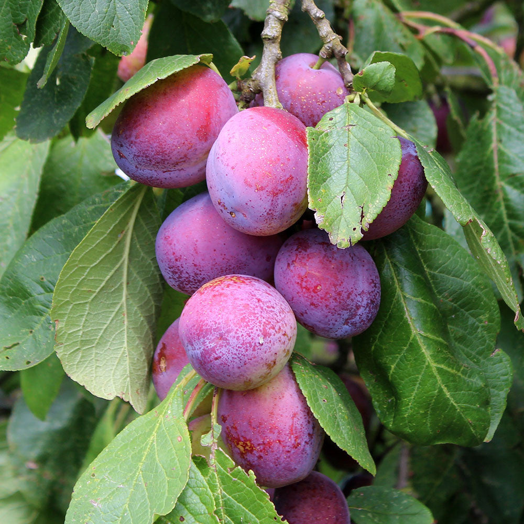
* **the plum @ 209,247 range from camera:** 32.7 centimeters
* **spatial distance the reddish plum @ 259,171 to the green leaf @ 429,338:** 10.3 centimeters
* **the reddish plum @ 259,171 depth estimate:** 30.0 centimeters
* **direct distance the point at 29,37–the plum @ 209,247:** 11.7 centimeters
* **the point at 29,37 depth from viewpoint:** 34.6 centimeters
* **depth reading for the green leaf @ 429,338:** 34.2 centimeters
